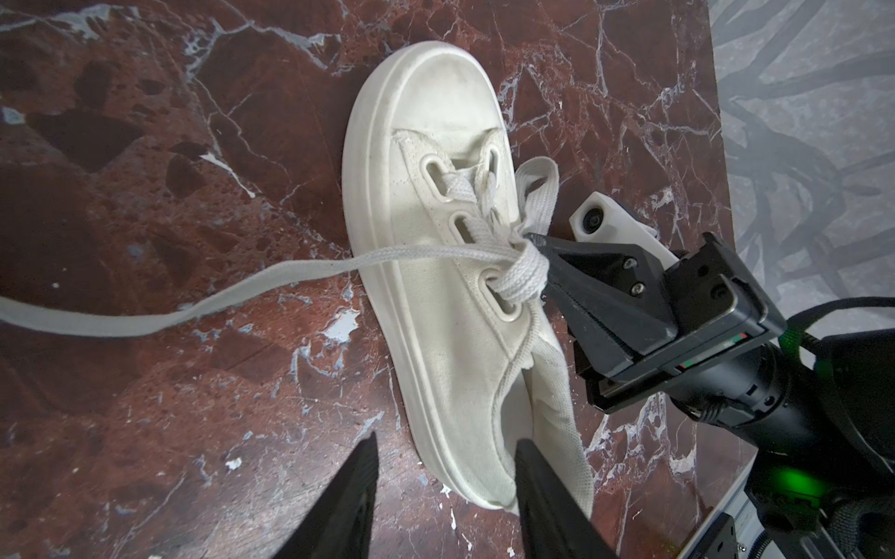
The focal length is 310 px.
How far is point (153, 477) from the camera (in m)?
0.138
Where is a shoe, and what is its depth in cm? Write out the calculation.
Pixel: (430, 191)
Endpoints: (434, 41), (486, 507)
Span in pixels = sqrt((486 - 434)**2 + (507 - 41)**2) = 469 px
True span ~ 23.2 cm
Depth = focal length * true span / span in pixels = 310 * 23.2 / 469 = 15.3 cm
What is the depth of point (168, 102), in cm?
14.4
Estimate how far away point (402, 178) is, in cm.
15.5
